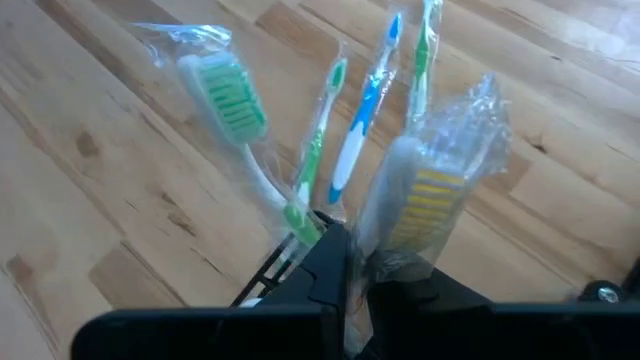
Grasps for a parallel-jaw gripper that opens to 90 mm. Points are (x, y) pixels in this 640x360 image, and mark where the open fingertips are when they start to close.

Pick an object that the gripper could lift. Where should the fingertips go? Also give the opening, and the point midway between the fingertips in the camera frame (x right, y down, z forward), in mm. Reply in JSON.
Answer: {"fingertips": [[337, 129], [379, 139]], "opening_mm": 36, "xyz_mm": [27, -37, 268]}

